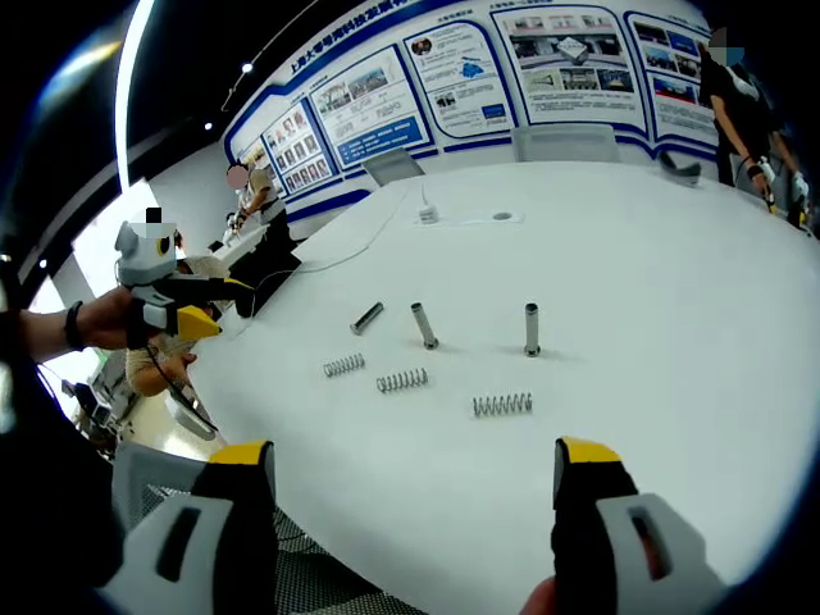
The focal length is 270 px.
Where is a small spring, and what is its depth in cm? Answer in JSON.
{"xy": [408, 378], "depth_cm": 27.6}
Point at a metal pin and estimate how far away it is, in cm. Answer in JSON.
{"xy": [431, 342], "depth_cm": 29.9}
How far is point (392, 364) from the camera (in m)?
0.303
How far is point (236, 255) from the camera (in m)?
1.731
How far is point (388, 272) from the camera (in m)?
0.475
